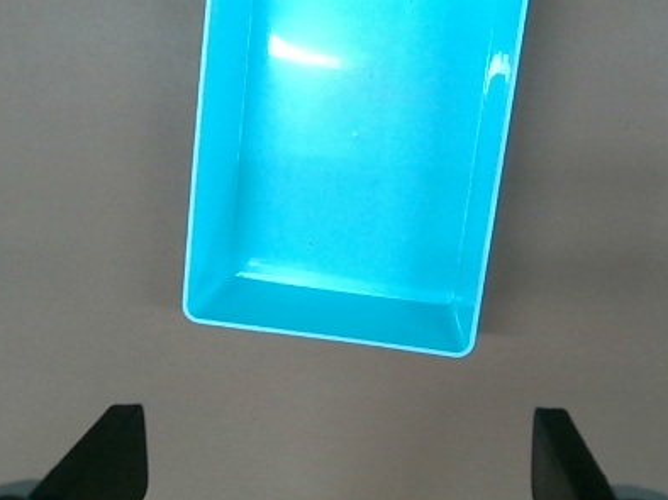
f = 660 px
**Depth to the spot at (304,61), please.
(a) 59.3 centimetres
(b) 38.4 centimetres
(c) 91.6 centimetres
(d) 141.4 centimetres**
(a)

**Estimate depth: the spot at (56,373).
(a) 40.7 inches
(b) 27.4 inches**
(b)

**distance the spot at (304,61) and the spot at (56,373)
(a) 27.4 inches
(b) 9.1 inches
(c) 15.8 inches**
(c)

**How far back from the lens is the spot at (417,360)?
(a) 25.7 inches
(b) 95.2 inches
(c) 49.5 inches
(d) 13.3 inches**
(a)

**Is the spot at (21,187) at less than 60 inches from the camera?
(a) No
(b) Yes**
(b)

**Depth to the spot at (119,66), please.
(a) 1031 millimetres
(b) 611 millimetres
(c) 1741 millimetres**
(b)

